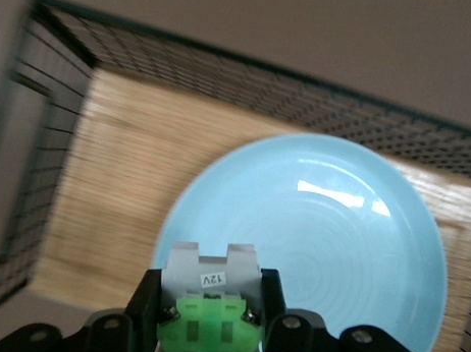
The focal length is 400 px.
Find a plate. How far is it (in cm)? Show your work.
Location: (330, 216)
Edge pixels: (193, 181), (445, 278)
Size in the image = √((445 − 193)² + (278 − 181)²) = 270 px
True size ≈ 16.4 cm
Distance = focal length × true size / size in the image = 400 × 16.4 / 270 = 24.3 cm
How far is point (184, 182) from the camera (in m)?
0.252
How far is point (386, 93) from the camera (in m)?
0.424
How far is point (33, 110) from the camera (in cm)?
39.5
